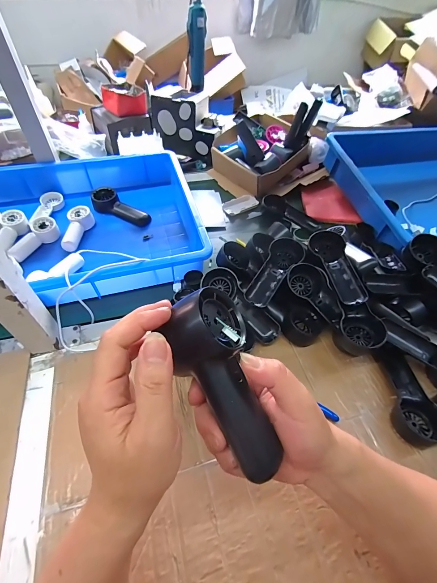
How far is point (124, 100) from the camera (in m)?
0.78
